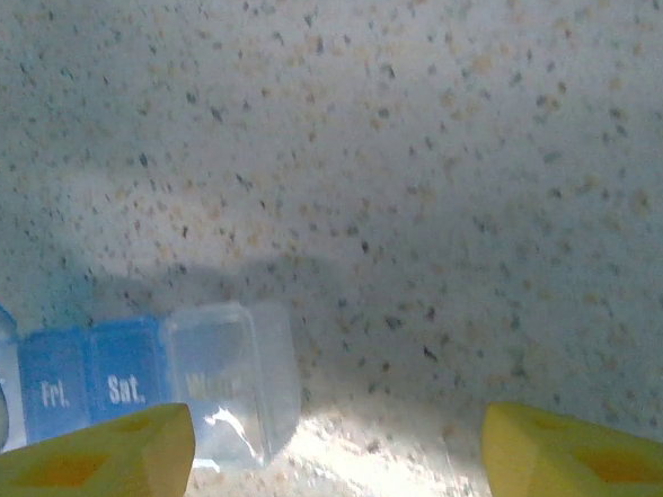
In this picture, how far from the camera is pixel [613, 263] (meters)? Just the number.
0.096
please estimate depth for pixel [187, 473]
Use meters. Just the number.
0.089
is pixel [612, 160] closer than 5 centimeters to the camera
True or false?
False.
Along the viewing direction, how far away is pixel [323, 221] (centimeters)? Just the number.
12.2
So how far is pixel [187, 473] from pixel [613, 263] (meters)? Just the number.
0.102
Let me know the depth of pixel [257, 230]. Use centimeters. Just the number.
13.0
